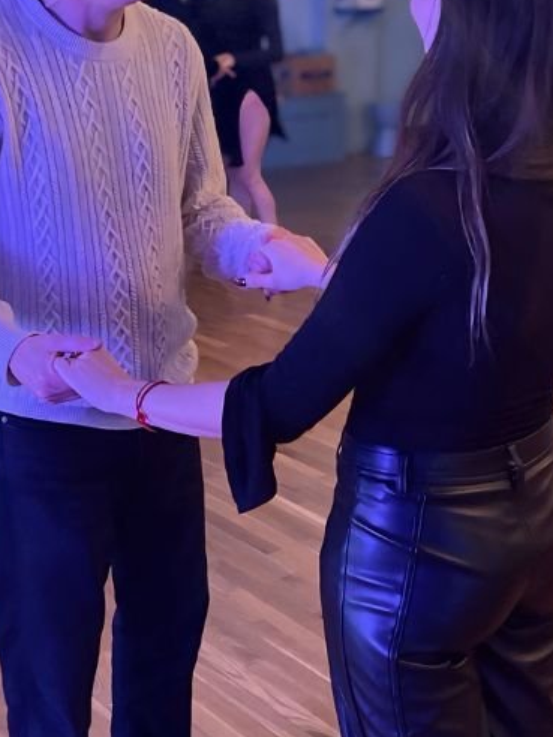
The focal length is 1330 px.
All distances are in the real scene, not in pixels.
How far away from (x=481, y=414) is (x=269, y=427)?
209 millimetres

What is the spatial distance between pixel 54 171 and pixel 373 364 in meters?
0.63

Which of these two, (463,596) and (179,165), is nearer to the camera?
(463,596)

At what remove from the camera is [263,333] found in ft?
16.9

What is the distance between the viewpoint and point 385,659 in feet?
4.46

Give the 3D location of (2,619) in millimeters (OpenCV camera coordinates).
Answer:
(-384, 351, 1855)

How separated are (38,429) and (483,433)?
2.20 feet

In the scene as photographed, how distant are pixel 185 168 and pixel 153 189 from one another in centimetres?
14

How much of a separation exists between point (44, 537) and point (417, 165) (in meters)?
0.82

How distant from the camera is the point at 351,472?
54.4 inches

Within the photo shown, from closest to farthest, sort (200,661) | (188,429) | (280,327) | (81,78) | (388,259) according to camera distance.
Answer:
(388,259)
(188,429)
(81,78)
(200,661)
(280,327)

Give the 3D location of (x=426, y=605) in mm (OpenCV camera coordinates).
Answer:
(149, 236, 1335)

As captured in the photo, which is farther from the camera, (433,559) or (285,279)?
(285,279)

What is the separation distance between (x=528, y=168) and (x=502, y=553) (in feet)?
1.28

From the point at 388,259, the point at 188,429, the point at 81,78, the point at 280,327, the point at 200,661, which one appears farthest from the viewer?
the point at 280,327

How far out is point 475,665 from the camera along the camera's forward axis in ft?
4.65

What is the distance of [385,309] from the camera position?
1.21 metres

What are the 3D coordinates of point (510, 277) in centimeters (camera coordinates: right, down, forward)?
(22, -8, 123)

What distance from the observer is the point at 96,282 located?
1.74 meters

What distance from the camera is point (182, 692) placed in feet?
6.80

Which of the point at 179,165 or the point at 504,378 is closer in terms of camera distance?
the point at 504,378

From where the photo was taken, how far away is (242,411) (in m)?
1.32

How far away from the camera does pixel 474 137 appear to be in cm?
120
